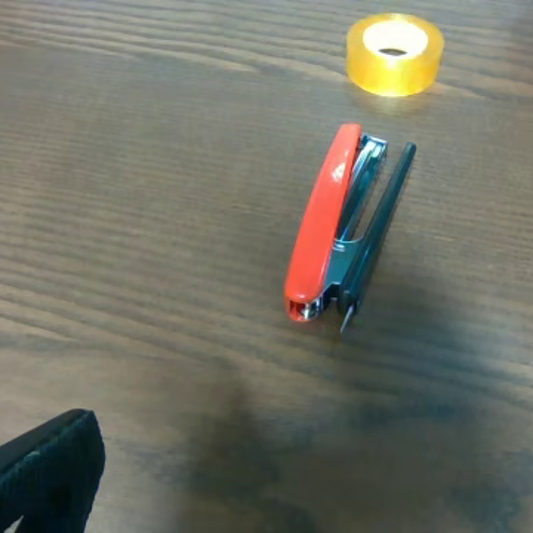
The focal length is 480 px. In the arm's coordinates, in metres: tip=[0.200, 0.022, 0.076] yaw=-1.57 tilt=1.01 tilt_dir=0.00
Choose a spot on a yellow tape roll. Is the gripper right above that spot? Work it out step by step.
Yellow tape roll: pixel (396, 42)
Where the gripper would land: (317, 493)
Offset right in the picture: about 0.042 m
Offset up in the picture: about 0.240 m
Picture right, in the arm's axes = (cos(yaw), sin(yaw)) = (cos(-1.57), sin(-1.57)) = (0.001, -1.000)
Picture up, in the arm's axes = (-sin(yaw), cos(yaw)) = (1.000, 0.001)
Move = offset right * picture right + offset up * picture up = 0.042 * (0.001, -1.000) + 0.240 * (1.000, 0.001) = (0.240, -0.042) m
Target = tip + move = (0.200, 0.022) + (0.240, -0.042) = (0.440, -0.020) m
Distance to move = sqrt(0.240^2 + (-0.042)^2) = 0.244 m
Lined up (within 0.02 m)? 0.244 >= 0.02, so no
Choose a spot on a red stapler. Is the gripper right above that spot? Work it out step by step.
Red stapler: pixel (333, 256)
Where the gripper would land: (317, 493)
Offset right in the picture: about 0.005 m
Offset up in the picture: about 0.086 m
Picture right, in the arm's axes = (cos(yaw), sin(yaw)) = (cos(-1.57), sin(-1.57)) = (0.001, -1.000)
Picture up, in the arm's axes = (-sin(yaw), cos(yaw)) = (1.000, 0.001)
Move = offset right * picture right + offset up * picture up = 0.005 * (0.001, -1.000) + 0.086 * (1.000, 0.001) = (0.086, -0.005) m
Target = tip + move = (0.200, 0.022) + (0.086, -0.005) = (0.286, 0.017) m
Distance to move = sqrt(0.086^2 + (-0.005)^2) = 0.086 m
Lined up (within 0.02 m)? 0.086 >= 0.02, so no
